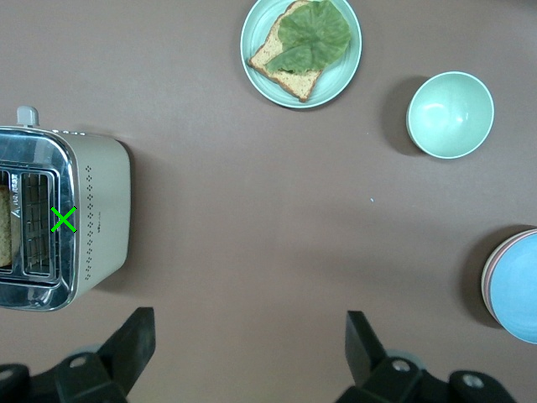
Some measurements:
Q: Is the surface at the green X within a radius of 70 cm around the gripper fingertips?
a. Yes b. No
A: a
